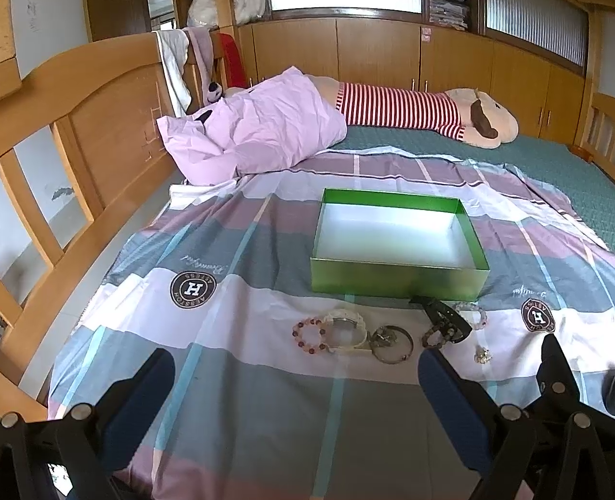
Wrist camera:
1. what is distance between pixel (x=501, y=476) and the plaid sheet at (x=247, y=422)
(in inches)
13.0 inches
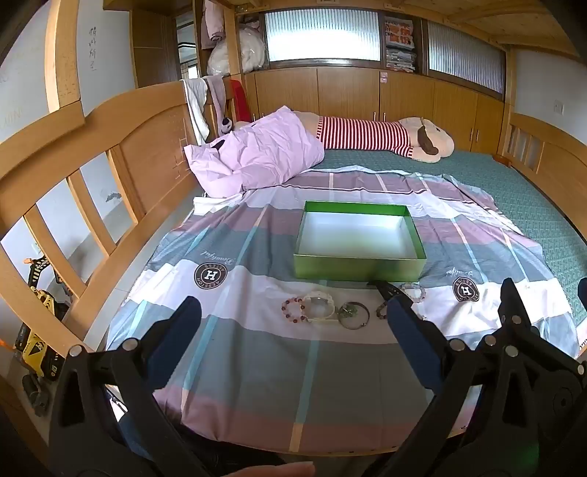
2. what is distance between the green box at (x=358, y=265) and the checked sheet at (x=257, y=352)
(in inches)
10.2 inches
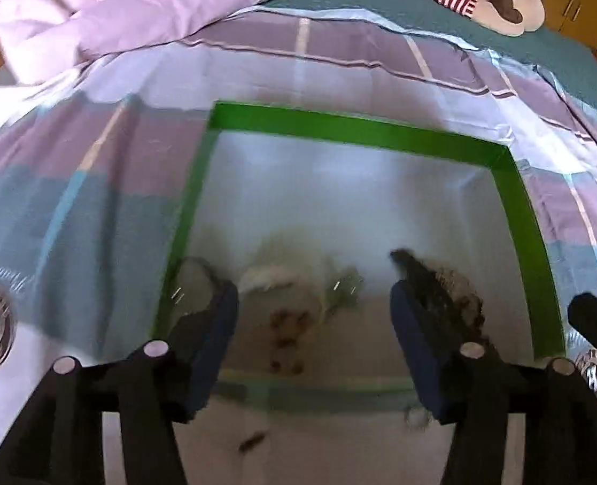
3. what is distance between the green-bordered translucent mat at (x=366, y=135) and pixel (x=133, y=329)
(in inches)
10.0 inches
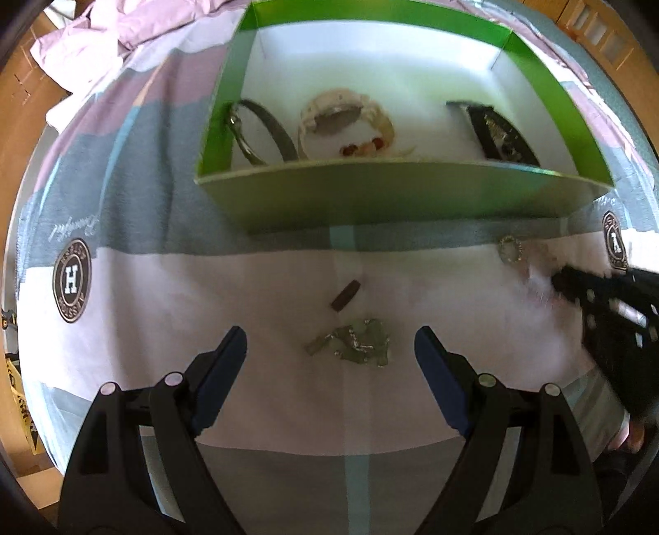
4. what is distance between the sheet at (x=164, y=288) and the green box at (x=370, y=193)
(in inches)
5.8 inches
